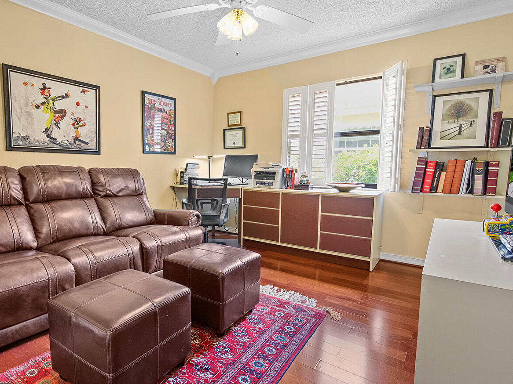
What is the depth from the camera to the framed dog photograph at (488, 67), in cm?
258.2
